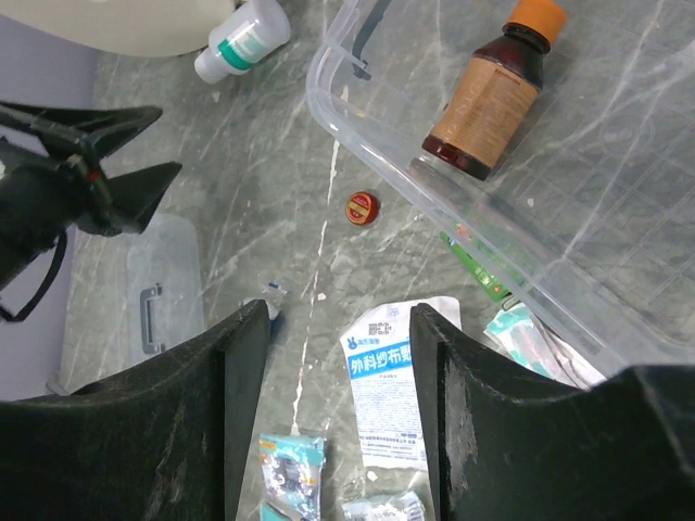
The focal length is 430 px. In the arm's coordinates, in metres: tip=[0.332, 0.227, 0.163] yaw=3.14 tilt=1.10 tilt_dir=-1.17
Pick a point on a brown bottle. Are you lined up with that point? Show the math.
Brown bottle: at (501, 84)
Spot straight below the gripper: (487, 300)
Error right in the picture ~ 0.021 m
Error up in the picture ~ 0.117 m
Picture right, in the arm's axes = (cos(yaw), sin(yaw)) = (cos(3.14), sin(3.14)) = (-1.000, 0.002)
Picture up, in the arm's axes = (-sin(yaw), cos(yaw)) = (-0.002, -1.000)
Move = error right * picture right + error up * picture up = 0.021 * (-1.000, 0.002) + 0.117 * (-0.002, -1.000) = (-0.021, -0.117) m
Target = tip + move = (0.332, 0.227) + (-0.021, -0.117) = (0.311, 0.110) m
Distance to move = sqrt((-0.021)**2 + (-0.117)**2) = 0.119 m
Lined up (within 0.02 m)? 0.119 >= 0.02, so no
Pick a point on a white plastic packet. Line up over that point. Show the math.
White plastic packet: at (375, 344)
Spot straight below the gripper: (487, 300)
Error right in the picture ~ -0.081 m
Error up in the picture ~ -0.032 m
Picture right, in the arm's axes = (cos(yaw), sin(yaw)) = (cos(3.14), sin(3.14)) = (-1.000, 0.002)
Picture up, in the arm's axes = (-sin(yaw), cos(yaw)) = (-0.002, -1.000)
Move = error right * picture right + error up * picture up = -0.081 * (-1.000, 0.002) + (-0.032) * (-0.002, -1.000) = (0.081, 0.032) m
Target = tip + move = (0.332, 0.227) + (0.081, 0.032) = (0.413, 0.259) m
Distance to move = sqrt(0.081**2 + 0.032**2) = 0.087 m
Lined up before moving (within 0.02 m)? 0.087 >= 0.02, so no
